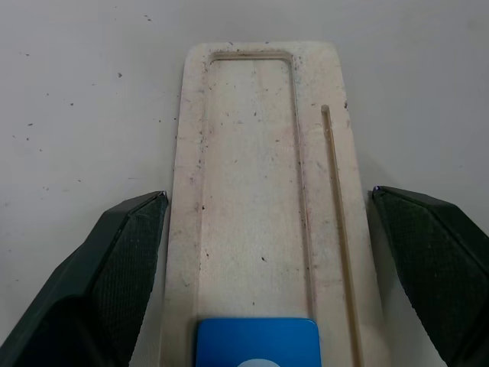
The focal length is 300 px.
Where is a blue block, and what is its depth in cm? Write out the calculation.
Location: (256, 342)
Opposite edges: (195, 342), (318, 342)
Size in pixels = 318 - 195 = 123 px
Physical size ≈ 3.1 cm
Distance = focal length · physical size / size in pixels = 300 · 3.1 / 123 = 7.6 cm
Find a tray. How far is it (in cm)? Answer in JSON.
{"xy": [253, 168], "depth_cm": 10.1}
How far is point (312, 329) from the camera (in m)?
0.08
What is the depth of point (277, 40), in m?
0.13
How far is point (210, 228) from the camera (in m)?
0.09
